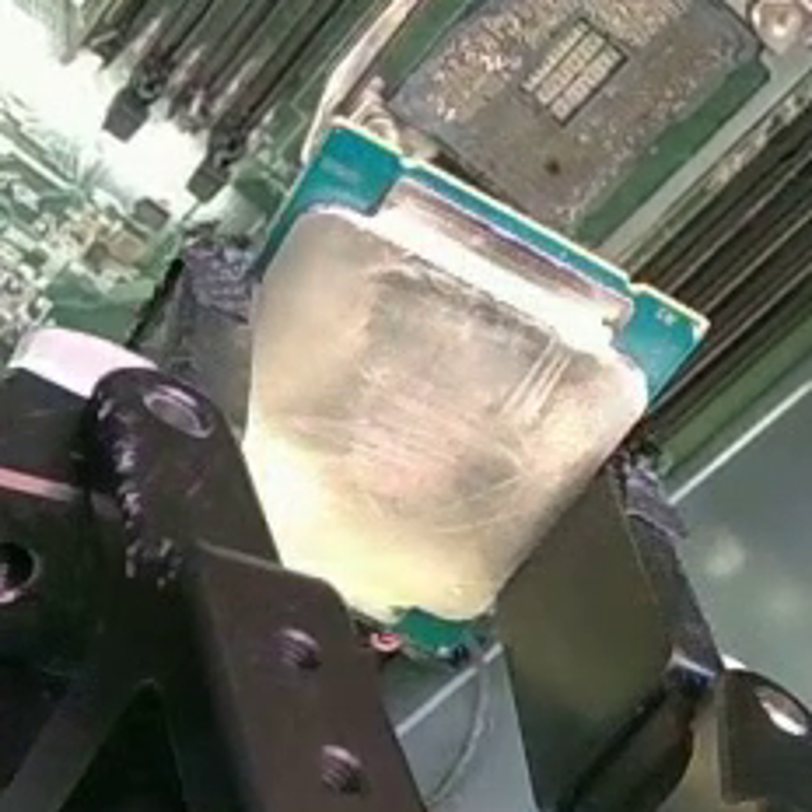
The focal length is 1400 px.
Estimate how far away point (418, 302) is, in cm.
13.8
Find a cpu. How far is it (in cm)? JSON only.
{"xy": [435, 400], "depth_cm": 14.4}
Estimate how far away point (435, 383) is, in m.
0.143
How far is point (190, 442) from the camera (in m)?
0.110
